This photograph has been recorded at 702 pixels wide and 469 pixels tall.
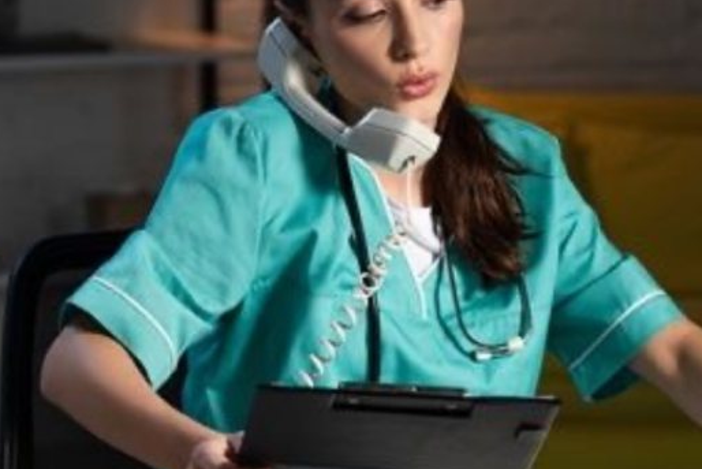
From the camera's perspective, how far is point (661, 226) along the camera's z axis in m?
4.55

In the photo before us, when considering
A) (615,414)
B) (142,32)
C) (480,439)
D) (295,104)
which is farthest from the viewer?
(142,32)

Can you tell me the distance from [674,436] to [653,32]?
1.33m

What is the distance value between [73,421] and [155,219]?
0.28 metres

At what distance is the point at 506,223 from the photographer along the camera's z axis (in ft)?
7.63

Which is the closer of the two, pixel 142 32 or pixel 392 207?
pixel 392 207

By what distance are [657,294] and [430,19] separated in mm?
399

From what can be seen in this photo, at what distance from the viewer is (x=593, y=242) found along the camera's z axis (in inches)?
94.6

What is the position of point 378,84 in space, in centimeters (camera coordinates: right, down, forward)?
(2, -13, 216)

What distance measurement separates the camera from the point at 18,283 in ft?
7.88

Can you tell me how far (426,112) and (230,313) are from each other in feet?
0.90

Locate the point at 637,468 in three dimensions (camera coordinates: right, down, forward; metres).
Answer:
(0.46, 0.38, 4.14)

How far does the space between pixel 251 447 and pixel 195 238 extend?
0.37m

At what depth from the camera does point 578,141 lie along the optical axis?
4.64 m

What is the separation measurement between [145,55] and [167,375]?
2522mm

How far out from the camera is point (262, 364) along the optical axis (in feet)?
7.52

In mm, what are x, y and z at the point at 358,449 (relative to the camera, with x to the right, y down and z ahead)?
(6, 157, 1882)

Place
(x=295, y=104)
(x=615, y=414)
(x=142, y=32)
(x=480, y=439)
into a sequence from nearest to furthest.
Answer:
(x=480, y=439) < (x=295, y=104) < (x=615, y=414) < (x=142, y=32)

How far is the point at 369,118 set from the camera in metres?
2.15

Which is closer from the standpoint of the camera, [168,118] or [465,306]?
[465,306]

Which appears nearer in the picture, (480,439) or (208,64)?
(480,439)

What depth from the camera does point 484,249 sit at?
2304 mm

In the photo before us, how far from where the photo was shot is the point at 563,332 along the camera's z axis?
7.94ft
